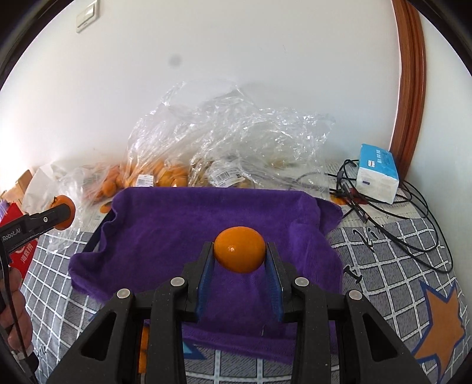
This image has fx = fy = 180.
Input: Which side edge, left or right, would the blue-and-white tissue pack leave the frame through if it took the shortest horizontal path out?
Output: Right.
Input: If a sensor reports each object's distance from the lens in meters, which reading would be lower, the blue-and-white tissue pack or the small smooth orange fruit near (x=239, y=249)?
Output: The small smooth orange fruit.
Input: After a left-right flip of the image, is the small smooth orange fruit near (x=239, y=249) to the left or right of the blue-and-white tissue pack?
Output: Right.
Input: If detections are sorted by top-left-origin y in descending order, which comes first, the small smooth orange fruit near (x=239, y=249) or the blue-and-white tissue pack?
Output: The small smooth orange fruit.
